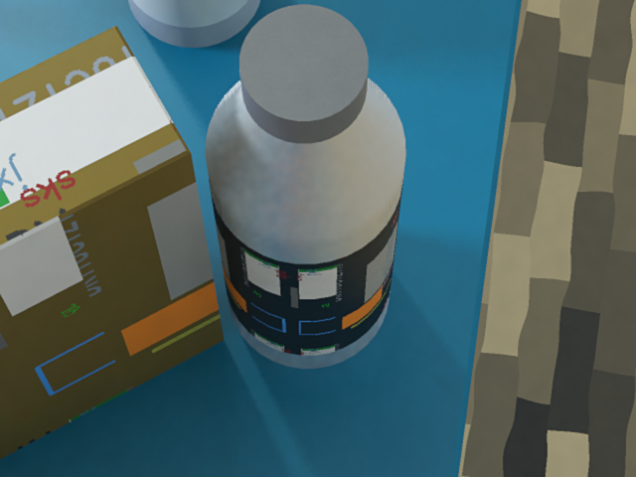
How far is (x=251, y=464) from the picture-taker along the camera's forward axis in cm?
54.0

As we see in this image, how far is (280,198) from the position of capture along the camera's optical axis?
1.416ft

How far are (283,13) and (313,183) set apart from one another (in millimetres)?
44

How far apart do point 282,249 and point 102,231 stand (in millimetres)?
50

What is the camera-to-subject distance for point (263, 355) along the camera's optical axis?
0.552 meters

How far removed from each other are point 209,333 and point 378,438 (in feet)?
0.204

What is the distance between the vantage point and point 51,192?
1.336 feet

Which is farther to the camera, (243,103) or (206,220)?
(206,220)

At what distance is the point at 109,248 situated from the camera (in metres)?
0.437

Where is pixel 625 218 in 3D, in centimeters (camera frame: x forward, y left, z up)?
(147.0, -25.9, 1.7)

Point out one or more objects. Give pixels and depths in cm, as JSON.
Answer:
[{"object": "bottle", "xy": [306, 189], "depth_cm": 42.8}]

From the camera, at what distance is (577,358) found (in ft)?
4.685

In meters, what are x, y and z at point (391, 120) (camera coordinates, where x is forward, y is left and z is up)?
(0.443, -0.019, 0.030)

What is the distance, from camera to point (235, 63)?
588 millimetres

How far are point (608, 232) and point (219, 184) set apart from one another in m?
1.056

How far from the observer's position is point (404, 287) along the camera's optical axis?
56.0 cm

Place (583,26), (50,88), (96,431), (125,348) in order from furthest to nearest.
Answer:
(583,26)
(96,431)
(125,348)
(50,88)

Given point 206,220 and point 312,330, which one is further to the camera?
point 206,220
